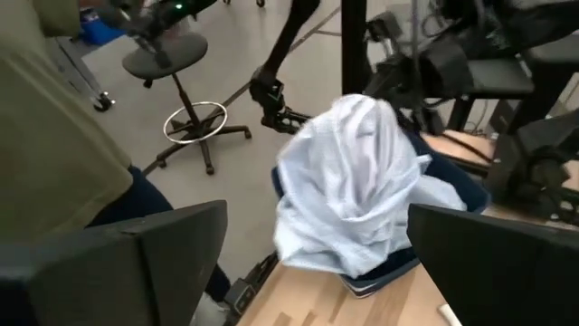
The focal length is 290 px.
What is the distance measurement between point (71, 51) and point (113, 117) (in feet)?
1.925

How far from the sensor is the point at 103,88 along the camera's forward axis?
288.1 centimetres

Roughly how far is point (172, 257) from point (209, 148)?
211.3 cm

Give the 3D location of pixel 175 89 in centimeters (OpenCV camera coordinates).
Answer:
(-104.8, -68.8, 267.6)

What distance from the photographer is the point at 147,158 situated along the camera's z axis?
2084 mm

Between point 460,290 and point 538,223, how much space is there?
647mm

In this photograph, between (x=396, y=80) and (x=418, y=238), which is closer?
(x=418, y=238)

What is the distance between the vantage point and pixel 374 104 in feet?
1.199

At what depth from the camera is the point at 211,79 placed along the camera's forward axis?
9.090 ft

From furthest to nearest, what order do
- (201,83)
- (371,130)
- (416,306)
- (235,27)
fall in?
(235,27)
(201,83)
(416,306)
(371,130)

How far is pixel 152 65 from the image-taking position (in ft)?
4.898

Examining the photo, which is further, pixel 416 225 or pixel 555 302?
pixel 416 225

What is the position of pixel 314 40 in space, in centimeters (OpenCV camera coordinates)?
(26.1, -129.7, 306.0)

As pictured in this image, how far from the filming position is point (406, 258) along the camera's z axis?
0.507 metres

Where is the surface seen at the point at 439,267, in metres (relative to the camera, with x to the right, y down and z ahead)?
(0.048, 0.033, 0.093)

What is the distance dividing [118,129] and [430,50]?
100.90 inches

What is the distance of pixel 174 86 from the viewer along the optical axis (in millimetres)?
2702

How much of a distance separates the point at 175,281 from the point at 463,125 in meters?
1.621

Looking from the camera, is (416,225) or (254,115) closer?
(416,225)

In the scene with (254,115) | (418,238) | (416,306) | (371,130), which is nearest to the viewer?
(418,238)

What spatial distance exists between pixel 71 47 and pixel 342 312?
2.884 meters

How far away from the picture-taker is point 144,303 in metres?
0.062

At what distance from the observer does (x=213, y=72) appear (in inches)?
112.10
